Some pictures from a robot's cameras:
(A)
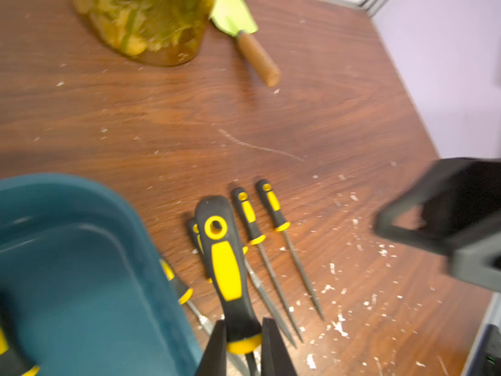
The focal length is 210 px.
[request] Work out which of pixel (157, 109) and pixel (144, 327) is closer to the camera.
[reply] Pixel (144, 327).
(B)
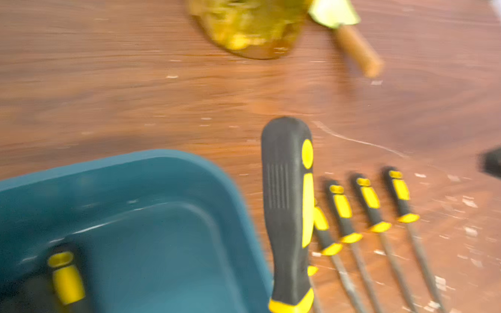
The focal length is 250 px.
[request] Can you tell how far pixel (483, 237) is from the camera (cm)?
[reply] 28.0 centimeters.
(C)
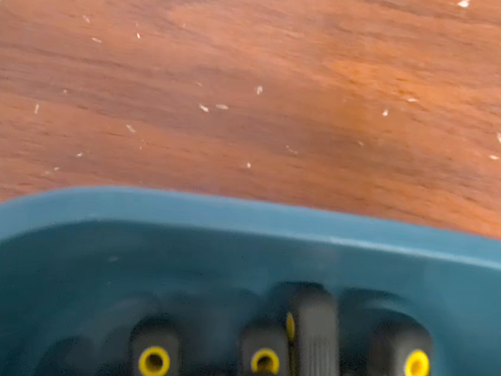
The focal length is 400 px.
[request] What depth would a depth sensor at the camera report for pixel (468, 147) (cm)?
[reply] 16.1 centimeters.
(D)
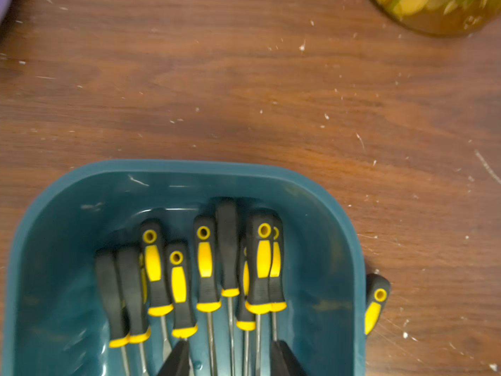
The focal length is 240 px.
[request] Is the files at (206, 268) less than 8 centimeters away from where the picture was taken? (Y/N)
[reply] N.
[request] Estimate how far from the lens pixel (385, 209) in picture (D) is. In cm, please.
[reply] 19.3 centimeters.
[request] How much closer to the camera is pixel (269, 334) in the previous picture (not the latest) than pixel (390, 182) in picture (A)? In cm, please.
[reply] 31.3 centimeters.
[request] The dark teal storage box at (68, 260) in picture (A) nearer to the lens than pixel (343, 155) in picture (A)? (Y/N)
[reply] Y.
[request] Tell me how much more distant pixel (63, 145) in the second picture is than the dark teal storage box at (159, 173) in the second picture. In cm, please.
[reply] 3.9 centimeters.
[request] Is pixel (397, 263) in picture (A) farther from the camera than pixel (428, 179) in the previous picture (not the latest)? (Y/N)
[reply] Y.
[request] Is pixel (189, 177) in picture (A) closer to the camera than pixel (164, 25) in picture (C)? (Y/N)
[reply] N.
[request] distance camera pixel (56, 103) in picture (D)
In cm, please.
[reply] 16.8 centimeters.
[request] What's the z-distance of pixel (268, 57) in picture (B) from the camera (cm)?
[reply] 31.7 centimeters.
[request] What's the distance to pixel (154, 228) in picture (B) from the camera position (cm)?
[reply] 21.2 centimeters.
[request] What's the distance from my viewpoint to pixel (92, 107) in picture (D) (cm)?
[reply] 17.1 centimeters.
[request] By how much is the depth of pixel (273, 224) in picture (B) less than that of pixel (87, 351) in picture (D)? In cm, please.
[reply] 6.6 centimeters.
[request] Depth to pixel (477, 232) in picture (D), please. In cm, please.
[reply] 20.2 centimeters.
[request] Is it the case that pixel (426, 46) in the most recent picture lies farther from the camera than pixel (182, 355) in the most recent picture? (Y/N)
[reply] Y.
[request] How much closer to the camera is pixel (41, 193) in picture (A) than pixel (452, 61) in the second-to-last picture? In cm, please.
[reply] 4.4 centimeters.
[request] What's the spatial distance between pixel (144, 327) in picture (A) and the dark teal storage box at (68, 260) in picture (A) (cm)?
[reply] 7.8 centimeters.
